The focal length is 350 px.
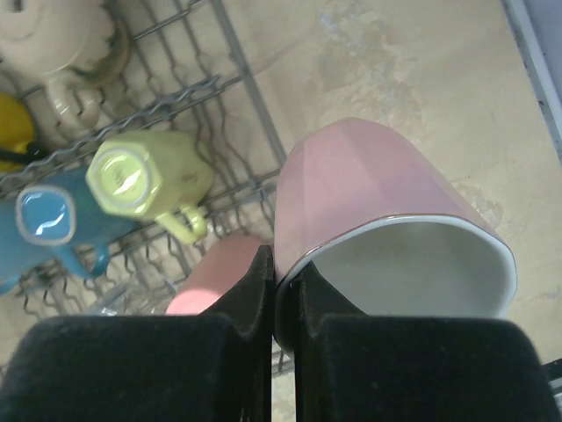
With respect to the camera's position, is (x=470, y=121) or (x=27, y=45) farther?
(x=470, y=121)

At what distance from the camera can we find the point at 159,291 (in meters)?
0.411

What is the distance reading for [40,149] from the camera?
36.5cm

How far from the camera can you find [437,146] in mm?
357

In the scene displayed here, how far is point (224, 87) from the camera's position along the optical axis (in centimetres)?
35.8

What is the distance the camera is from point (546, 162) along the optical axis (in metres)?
0.352

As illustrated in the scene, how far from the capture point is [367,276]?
16.6cm

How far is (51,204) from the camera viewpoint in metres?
0.285

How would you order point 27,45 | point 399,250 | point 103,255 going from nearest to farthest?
point 399,250, point 27,45, point 103,255

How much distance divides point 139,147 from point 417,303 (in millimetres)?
225

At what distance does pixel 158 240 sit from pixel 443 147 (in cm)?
33.0

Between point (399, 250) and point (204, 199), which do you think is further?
point (204, 199)

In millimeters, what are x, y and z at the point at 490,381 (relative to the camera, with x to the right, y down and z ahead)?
(19, 15, 31)

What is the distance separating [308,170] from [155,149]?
17.9 cm

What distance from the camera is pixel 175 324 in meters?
0.035

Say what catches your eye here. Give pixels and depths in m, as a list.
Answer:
- pink mug [377,189]: 0.115 m

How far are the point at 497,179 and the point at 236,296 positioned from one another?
14.23 inches

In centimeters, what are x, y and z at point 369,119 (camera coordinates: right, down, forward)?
(8.5, -10.0, 35.7)
